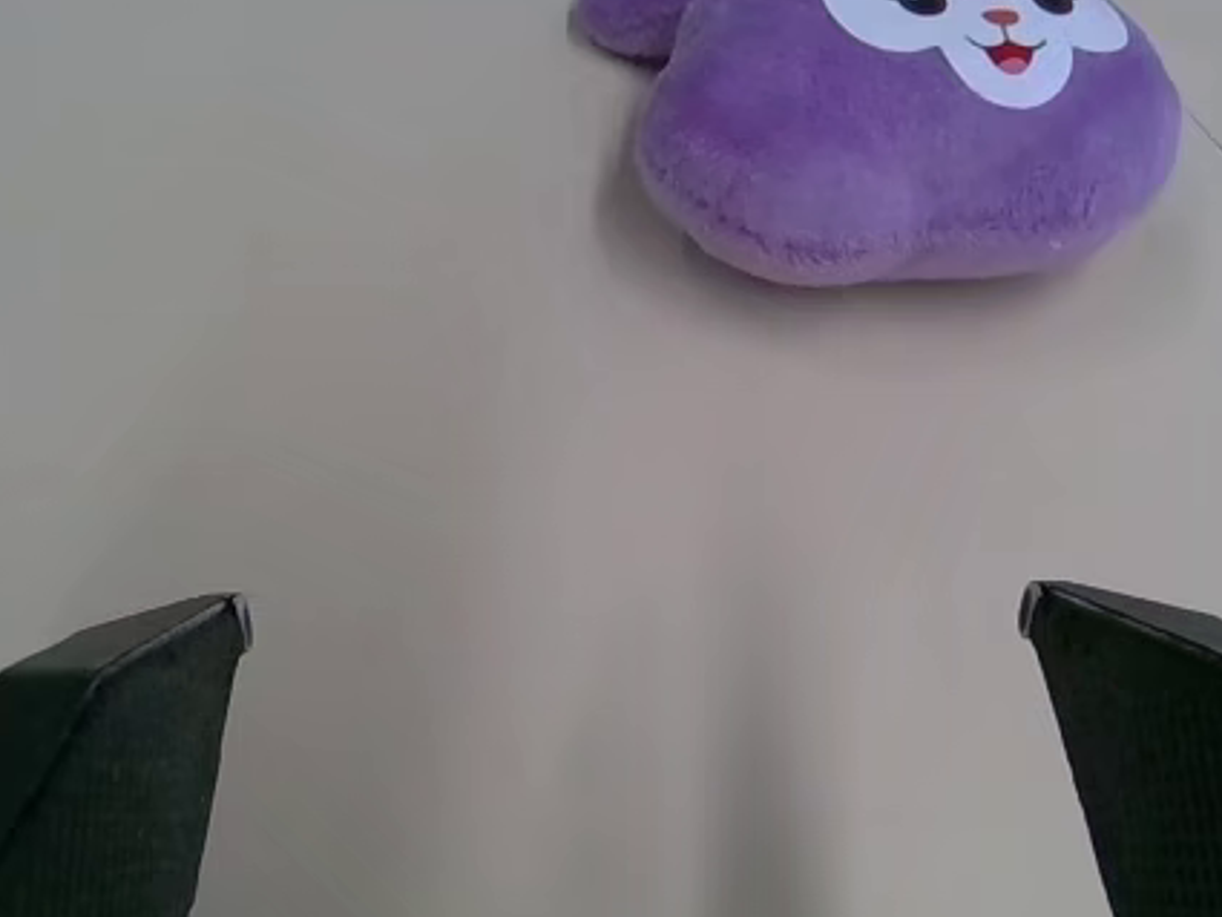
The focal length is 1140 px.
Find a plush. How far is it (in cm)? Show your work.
Location: (895, 93)
Endpoints: (651, 96), (1177, 96)
Size in the image = 1177 − 651 = 526 px
Physical size ≈ 9.9 cm
Depth = focal length × physical size ÷ size in the image = 1140 × 9.9 ÷ 526 = 21.5 cm
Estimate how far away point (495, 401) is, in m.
0.205
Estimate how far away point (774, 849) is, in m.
0.164
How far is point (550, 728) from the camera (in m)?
0.170
